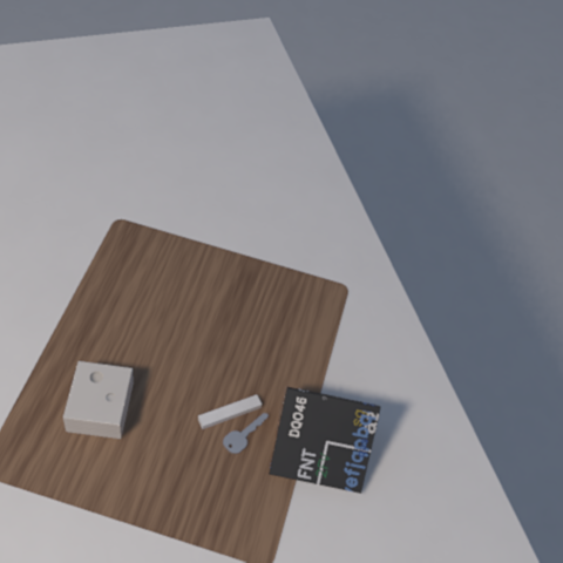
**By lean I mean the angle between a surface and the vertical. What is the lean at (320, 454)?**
~46°

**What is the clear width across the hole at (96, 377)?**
~13 millimetres

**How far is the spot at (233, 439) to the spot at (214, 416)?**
~29 millimetres

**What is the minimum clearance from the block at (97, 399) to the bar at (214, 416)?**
~69 millimetres

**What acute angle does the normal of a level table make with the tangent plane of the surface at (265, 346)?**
~90°

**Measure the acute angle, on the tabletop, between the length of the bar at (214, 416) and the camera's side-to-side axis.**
~25°

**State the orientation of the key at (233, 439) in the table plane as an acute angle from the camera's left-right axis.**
~45°

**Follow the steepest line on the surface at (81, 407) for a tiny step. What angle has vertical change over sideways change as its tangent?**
~0°

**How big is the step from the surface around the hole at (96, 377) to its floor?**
~5 millimetres

